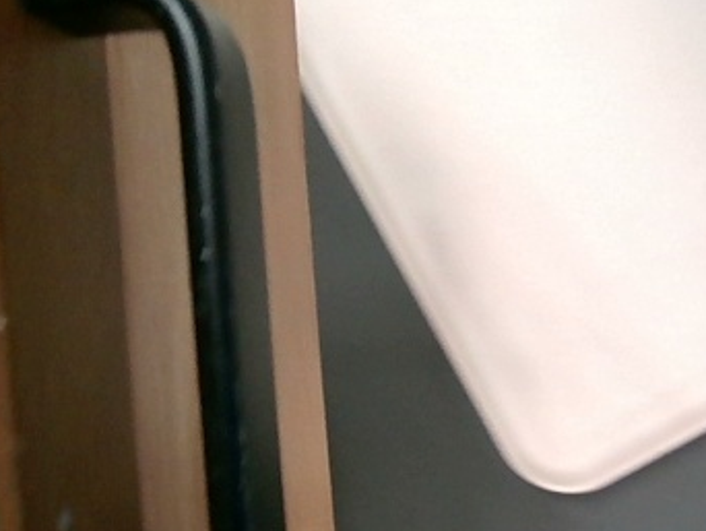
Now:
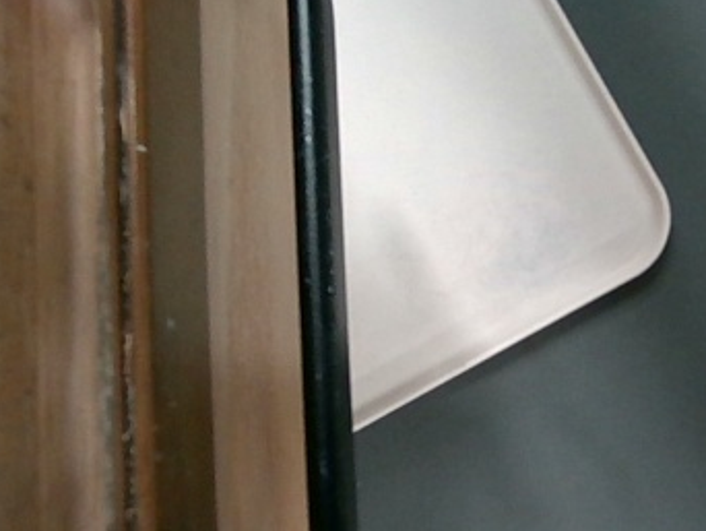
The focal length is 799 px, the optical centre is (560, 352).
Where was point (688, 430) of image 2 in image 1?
out of view
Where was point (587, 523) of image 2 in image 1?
out of view
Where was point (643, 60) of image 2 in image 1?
out of view
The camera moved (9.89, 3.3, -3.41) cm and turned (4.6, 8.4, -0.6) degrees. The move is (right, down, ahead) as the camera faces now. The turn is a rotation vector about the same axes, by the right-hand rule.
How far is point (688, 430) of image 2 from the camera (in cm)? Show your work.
Same point in image 1: out of view, so can't triangulate
Estimated depth: about 40.9 cm
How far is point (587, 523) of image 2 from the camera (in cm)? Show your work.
Same point in image 1: out of view, so can't triangulate
Estimated depth: about 40.7 cm
